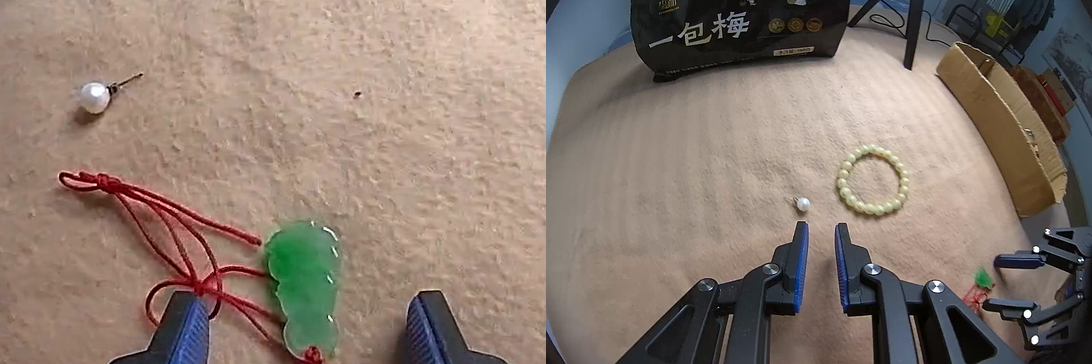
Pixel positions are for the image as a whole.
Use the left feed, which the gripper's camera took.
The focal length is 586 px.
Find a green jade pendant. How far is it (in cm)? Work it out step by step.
Pixel: (306, 281)
Edges: (301, 221), (301, 356)
Apparent span = 356 - 221 = 135 px
Actual span ≈ 3.2 cm
Depth = focal length * actual span / apparent span = 586 * 3.2 / 135 = 13.9 cm
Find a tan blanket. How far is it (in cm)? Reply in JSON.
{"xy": [511, 58], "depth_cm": 14.5}
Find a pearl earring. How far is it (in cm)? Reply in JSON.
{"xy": [95, 96], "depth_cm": 15.2}
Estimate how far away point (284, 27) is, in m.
0.157
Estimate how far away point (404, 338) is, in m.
0.126
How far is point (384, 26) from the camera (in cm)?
15.3
